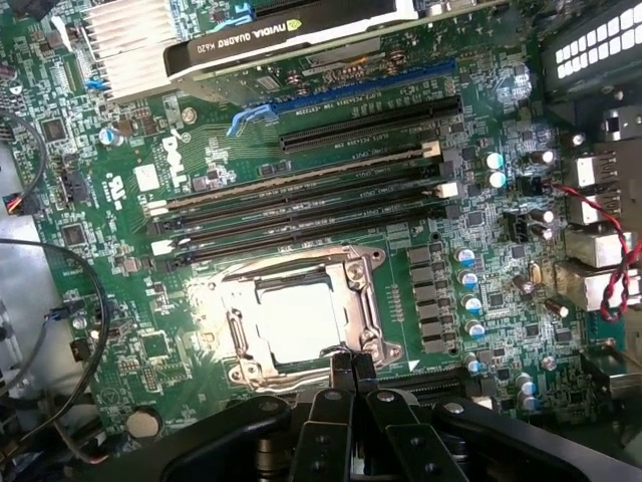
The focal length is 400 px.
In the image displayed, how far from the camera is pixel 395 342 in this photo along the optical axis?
0.725ft

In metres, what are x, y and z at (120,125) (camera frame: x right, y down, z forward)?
(-0.106, -0.064, 0.208)

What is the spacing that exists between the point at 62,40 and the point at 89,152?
0.057m

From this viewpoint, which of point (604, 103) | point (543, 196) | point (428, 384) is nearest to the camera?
point (604, 103)

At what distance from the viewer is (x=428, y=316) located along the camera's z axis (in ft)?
0.687

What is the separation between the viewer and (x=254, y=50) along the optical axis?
0.433ft

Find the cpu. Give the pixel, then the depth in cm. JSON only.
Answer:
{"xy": [296, 320], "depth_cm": 21.6}

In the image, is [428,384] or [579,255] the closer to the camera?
[579,255]

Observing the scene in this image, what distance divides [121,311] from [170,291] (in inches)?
1.35

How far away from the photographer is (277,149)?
20.7 cm

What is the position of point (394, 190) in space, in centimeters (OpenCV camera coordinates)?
(3.8, -2.9, 20.5)

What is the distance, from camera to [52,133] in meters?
0.215

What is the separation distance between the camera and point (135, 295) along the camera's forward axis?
23.1 centimetres

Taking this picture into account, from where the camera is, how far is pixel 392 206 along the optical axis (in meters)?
0.206

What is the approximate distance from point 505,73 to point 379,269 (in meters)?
0.115

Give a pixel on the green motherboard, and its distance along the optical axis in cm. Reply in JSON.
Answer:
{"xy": [115, 216], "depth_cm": 22.2}

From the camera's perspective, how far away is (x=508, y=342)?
0.706 ft

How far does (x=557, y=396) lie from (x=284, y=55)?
0.739 feet

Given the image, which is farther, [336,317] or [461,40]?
[336,317]
